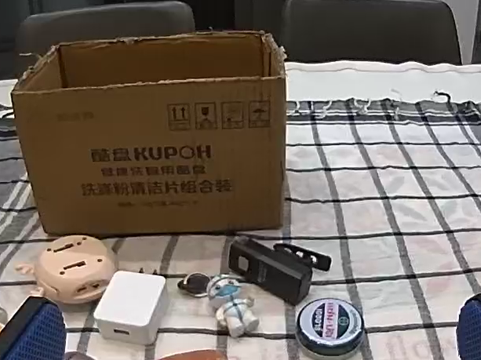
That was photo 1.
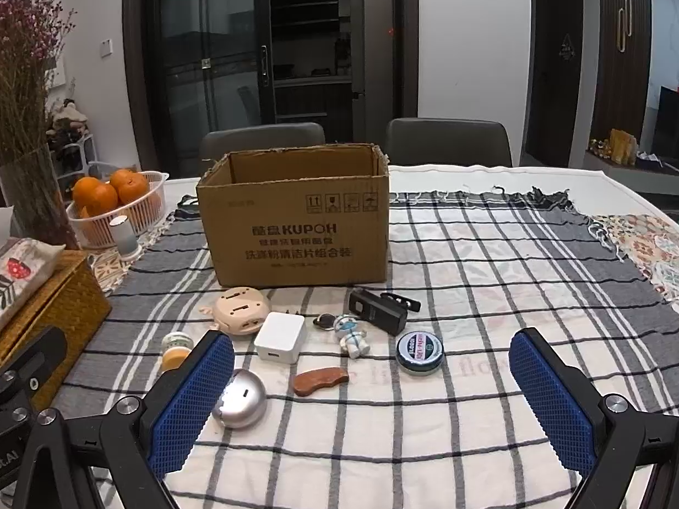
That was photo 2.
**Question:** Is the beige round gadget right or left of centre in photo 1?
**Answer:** Left.

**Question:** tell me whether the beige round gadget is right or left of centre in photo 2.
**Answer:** Left.

